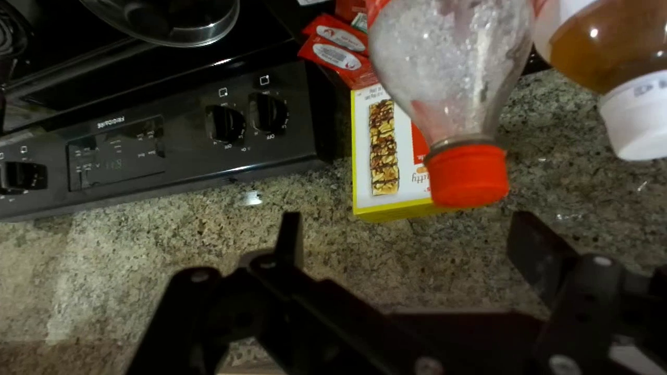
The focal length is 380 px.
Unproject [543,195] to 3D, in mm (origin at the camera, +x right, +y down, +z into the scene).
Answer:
(253, 9, 465)

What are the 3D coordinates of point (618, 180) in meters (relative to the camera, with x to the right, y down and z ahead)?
(0.326, -0.009, 0.440)

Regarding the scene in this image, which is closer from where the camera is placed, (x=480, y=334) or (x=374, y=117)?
(x=480, y=334)

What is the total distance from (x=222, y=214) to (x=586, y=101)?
0.557 m

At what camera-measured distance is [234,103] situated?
57.1 cm

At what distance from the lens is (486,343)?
86mm

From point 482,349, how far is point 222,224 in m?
0.601

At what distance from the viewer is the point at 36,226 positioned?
0.839m

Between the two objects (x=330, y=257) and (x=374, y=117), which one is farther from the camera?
(x=330, y=257)

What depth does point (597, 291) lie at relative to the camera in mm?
96

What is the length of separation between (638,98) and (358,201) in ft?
0.960

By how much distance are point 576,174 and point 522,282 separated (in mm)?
145

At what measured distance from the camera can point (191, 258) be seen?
2.127ft

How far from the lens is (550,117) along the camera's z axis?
1.608 feet

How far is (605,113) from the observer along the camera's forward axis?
0.152 metres

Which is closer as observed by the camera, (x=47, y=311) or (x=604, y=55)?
(x=604, y=55)

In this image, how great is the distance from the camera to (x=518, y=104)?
51.2 centimetres

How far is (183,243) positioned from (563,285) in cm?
64.2

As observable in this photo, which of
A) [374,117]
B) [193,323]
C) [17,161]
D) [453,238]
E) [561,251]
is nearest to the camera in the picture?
[193,323]

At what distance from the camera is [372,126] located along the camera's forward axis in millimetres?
433

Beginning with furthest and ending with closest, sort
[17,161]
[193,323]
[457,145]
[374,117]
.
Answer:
[17,161]
[374,117]
[457,145]
[193,323]

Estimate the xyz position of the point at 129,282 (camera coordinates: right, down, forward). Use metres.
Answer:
(-0.372, 0.168, 0.688)

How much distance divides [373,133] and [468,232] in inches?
7.13
